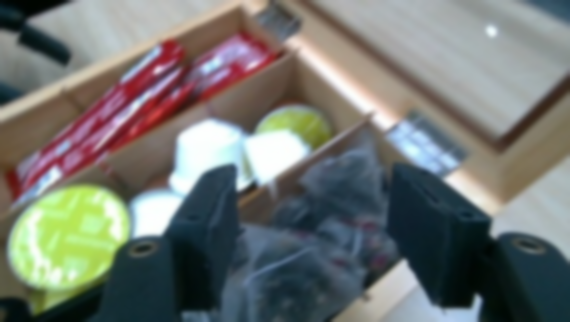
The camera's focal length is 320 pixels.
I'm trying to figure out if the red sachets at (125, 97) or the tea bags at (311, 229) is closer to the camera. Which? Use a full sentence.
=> Checking the red sachets at (125, 97) against the tea bags at (311, 229), the one with less depth is the tea bags.
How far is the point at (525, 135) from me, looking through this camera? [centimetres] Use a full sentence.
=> The point at (525, 135) lies at roughly 13.7 centimeters from the camera.
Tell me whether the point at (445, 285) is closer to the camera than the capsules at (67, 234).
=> Yes.
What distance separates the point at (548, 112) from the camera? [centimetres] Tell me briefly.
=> The point at (548, 112) sits 12.8 centimeters from the camera.
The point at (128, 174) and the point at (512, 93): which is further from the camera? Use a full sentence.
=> Between the point at (512, 93) and the point at (128, 174), the one that lies farther from the camera is the point at (512, 93).
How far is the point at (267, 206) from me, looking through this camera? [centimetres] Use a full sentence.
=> Seen from the camera, the point at (267, 206) lies at a depth of 17.2 centimeters.
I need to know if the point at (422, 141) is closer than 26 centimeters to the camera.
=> Yes.
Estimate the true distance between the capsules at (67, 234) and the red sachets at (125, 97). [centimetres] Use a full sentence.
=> The estimated distance from the red sachets at (125, 97) to the capsules at (67, 234) is 9.3 centimeters.
